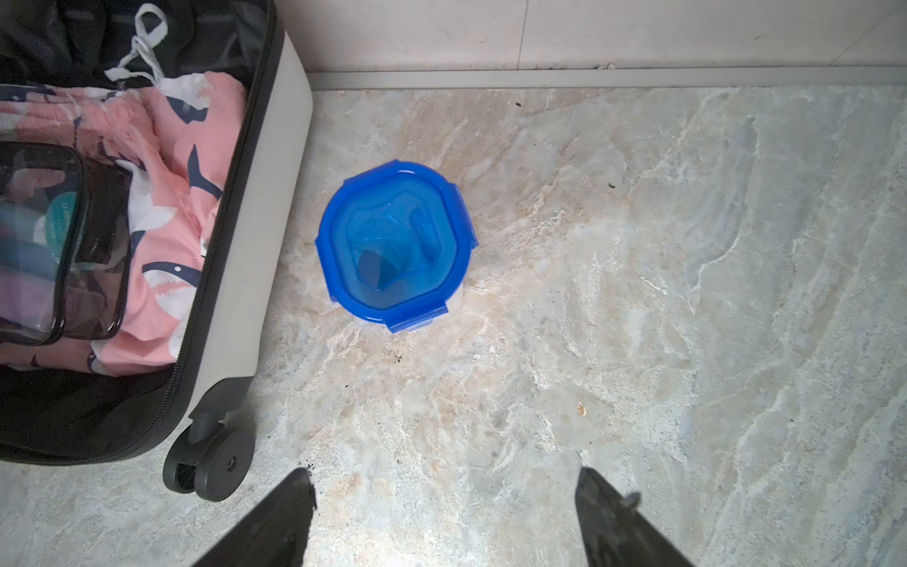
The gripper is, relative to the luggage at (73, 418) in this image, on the right.
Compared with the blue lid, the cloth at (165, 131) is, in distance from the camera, farther.
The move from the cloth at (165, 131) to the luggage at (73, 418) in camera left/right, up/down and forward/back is 31 millimeters left, 230 millimeters down and 48 millimeters back.
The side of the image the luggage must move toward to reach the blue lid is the right.
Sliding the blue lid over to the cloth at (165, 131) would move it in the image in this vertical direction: up.
